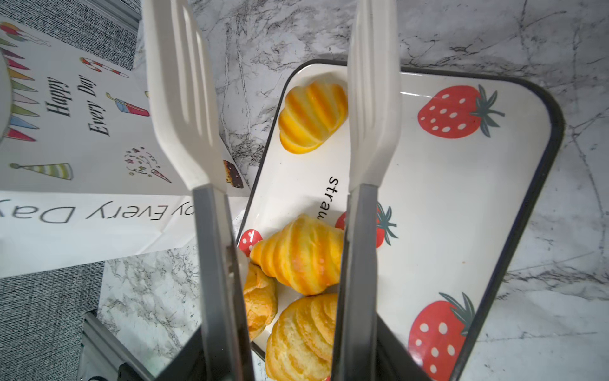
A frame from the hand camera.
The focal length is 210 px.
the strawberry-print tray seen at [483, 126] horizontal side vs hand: right
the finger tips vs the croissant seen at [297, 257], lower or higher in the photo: lower
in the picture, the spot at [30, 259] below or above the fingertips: above
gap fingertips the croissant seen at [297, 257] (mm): 126
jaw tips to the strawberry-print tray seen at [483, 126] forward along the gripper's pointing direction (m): 0.134
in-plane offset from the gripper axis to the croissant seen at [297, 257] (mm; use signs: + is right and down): [-6, 72]
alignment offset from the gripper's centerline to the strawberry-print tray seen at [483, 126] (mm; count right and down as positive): [163, -46]
